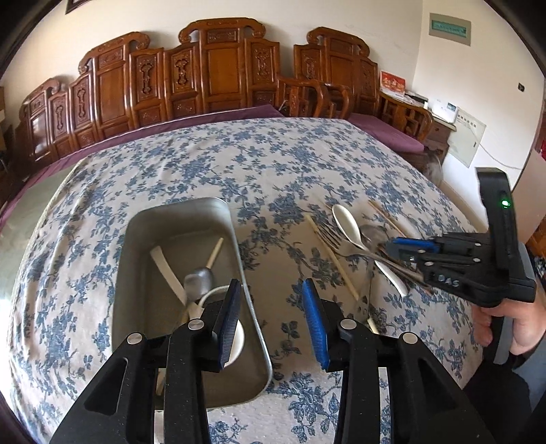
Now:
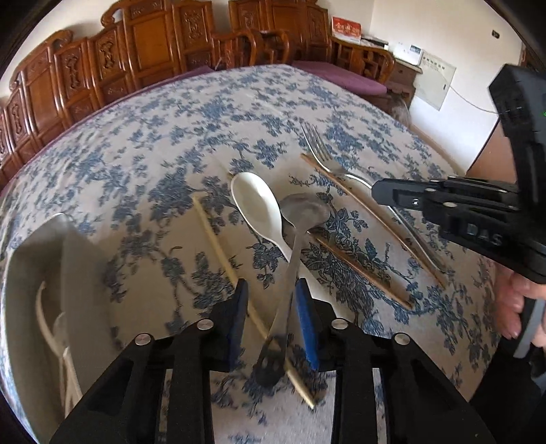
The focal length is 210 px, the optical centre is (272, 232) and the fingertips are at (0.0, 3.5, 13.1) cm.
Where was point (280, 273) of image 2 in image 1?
[361, 265]
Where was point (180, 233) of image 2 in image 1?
[298, 234]
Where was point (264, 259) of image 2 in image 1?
[351, 257]
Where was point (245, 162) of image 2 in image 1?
[333, 199]
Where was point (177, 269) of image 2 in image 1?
[300, 254]
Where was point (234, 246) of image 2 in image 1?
[334, 247]
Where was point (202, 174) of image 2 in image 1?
[306, 201]
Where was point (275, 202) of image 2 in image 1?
[357, 226]
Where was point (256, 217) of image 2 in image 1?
[348, 233]
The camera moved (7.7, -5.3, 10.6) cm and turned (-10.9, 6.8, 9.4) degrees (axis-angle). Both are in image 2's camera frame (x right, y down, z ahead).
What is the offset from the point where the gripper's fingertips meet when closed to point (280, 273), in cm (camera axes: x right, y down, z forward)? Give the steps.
Same point in image 1: (361, 265)
Lens distortion: small
Without the rotation = (361, 265) rotated by (10.9, -6.8, -9.4) degrees = (333, 212)
Shift in y = 212 − 273 = -61 px
Pixels from centre = 212 − 232 = -20 px
Depth = (focal length × move down − pixels from centre × move ahead) / shift = (210 × (-5.3) − (-20) × 10.6) / (-61) = (-1113 − (-212)) / (-61) = -901 / (-61) = 14.8 cm
Right of the camera = (x − centre x) × depth / focal length = (280 − 272) × 14.8 / 210 = 0.6 cm
Down from the camera = (y − centre y) × depth / focal length = (273 − 232) × 14.8 / 210 = 2.9 cm
Offset = (right, down, depth) − fingertips = (0.6, 2.9, 14.8) − (0.0, 3.5, 13.1) = (0.6, -0.6, 1.7) cm
Would closing now pinch that exact spot? no
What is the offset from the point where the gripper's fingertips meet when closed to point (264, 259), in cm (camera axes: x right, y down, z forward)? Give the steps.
Same point in image 1: (351, 257)
Lens distortion: too large to triangulate
Estimated depth ≈ 15.8 cm
Right of the camera = (x − centre x) × depth / focal length = (264 − 272) × 15.8 / 210 = -0.6 cm
Down from the camera = (y − centre y) × depth / focal length = (259 − 232) × 15.8 / 210 = 2.0 cm
Offset = (right, down, depth) − fingertips = (-0.6, 2.0, 15.8) − (0.0, 3.5, 13.1) = (-0.6, -1.5, 2.7) cm
Would closing now pinch that exact spot? no
